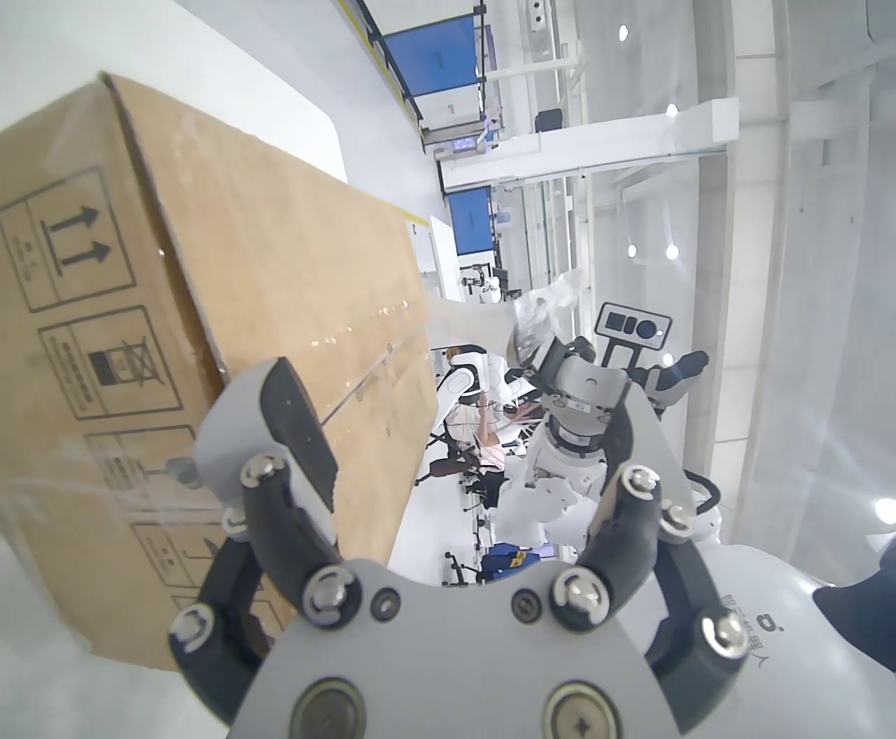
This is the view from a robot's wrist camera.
**Which side edge of the frame is the cardboard box at x=176, y=252 closest to: left or right?
A. left
B. right**
A

**If someone blew on the cardboard box at x=176, y=252 from the side facing away from the middle of the photo, which way would it drift in the image, right or left?
A. left
B. right**
B

**If someone looks at this photo as it is, which side, left or right, should they search for the heavy white beam at x=626, y=142?
A. left
B. right**
B

